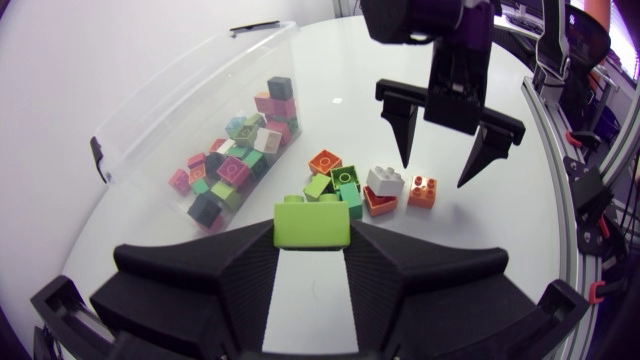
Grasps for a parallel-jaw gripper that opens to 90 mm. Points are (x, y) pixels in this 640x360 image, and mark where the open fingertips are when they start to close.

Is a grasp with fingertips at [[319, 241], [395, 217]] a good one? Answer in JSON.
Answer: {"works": false, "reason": "misses"}

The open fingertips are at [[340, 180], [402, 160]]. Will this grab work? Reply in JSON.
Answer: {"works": false, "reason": "slips"}

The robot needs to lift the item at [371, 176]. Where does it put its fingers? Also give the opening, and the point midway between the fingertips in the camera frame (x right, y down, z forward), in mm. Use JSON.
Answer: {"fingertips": [[362, 171], [401, 216]], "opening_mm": 78, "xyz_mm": [82, 34, 252]}

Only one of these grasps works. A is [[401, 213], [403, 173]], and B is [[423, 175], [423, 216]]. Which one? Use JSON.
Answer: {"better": "B", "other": "slips"}

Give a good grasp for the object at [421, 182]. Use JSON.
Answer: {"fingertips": [[415, 216], [423, 174]]}

